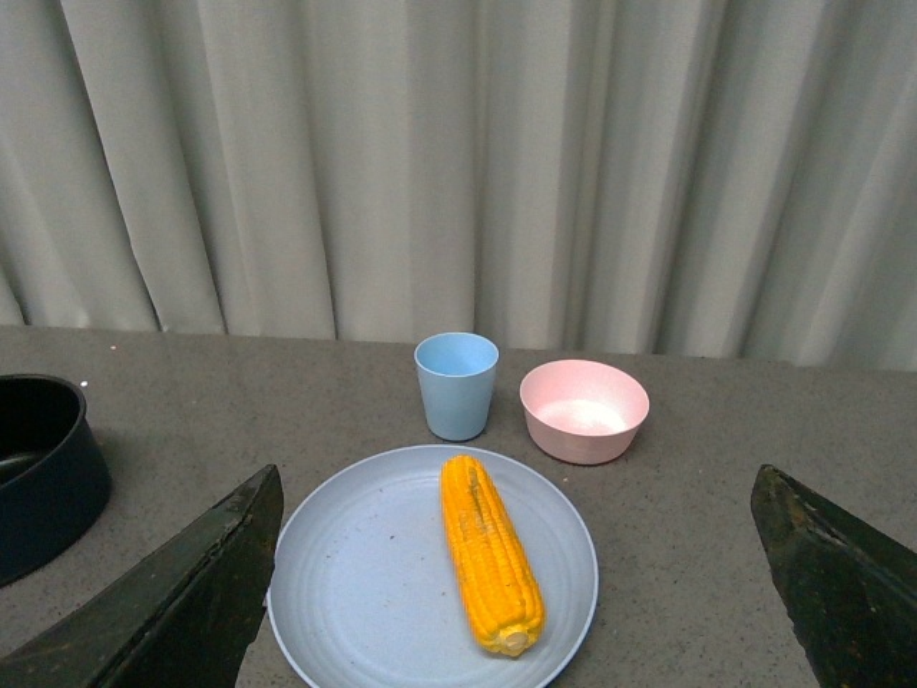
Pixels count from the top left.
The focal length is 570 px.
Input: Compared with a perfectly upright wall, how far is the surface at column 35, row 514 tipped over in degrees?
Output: 9°
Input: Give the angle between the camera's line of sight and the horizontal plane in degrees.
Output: 30°
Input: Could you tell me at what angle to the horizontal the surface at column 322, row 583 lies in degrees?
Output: 14°
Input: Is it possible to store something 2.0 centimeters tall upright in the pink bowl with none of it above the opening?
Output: Yes
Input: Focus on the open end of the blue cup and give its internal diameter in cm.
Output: 7.5 centimeters
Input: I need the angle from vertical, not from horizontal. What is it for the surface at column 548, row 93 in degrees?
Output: 1°
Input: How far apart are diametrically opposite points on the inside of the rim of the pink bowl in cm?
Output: 11.4 centimeters
